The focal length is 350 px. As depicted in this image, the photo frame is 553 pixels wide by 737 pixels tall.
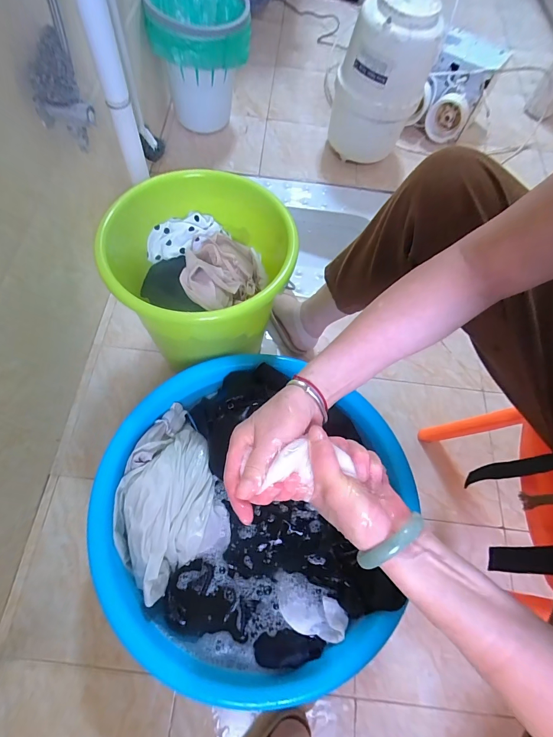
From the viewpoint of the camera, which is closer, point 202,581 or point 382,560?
point 382,560

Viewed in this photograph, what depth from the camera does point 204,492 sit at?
530 millimetres

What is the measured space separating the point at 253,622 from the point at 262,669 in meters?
0.056

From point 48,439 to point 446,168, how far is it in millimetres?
777

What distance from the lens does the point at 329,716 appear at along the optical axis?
0.543 m

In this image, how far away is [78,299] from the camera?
2.358 feet

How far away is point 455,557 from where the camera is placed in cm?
28.1

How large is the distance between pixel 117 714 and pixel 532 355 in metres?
0.809

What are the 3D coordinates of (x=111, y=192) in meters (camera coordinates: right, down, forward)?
(-0.370, -0.386, 0.778)

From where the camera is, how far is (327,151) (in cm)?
111.4

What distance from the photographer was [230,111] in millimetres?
1108

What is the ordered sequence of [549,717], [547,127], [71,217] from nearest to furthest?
[549,717] → [71,217] → [547,127]

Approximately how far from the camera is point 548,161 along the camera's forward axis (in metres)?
1.274

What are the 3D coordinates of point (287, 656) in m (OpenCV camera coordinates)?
(0.014, 0.400, 0.452)

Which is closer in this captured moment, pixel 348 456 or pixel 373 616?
pixel 348 456

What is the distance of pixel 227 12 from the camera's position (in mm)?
981

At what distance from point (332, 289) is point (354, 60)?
711mm

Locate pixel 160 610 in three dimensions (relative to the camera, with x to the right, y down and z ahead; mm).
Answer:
(-169, 351, 466)

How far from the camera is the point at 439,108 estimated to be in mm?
1168

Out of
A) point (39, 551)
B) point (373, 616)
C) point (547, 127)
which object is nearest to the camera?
point (373, 616)

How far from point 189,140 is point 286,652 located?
135.4 cm

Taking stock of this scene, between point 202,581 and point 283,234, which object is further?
point 283,234

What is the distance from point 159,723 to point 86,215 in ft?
3.036
